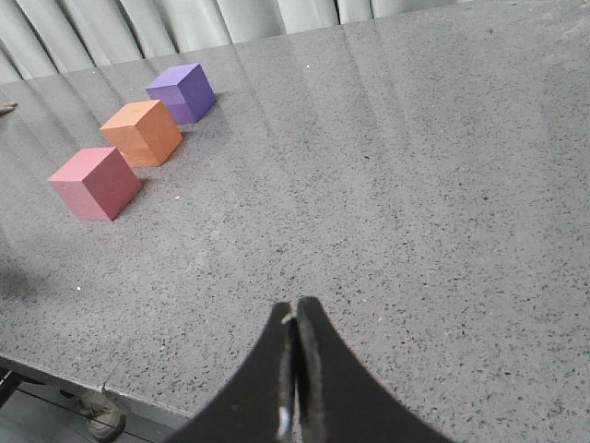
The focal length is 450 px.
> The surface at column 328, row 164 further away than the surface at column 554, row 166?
yes
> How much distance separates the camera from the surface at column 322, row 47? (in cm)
68.8 centimeters
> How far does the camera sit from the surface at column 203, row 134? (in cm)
61.3 centimeters
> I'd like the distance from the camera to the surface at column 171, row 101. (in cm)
63.8 centimeters
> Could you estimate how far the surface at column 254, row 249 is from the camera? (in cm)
39.1 centimeters
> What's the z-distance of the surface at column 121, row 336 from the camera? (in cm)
36.9 centimeters
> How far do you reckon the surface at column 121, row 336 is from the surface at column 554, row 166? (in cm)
36.1 centimeters
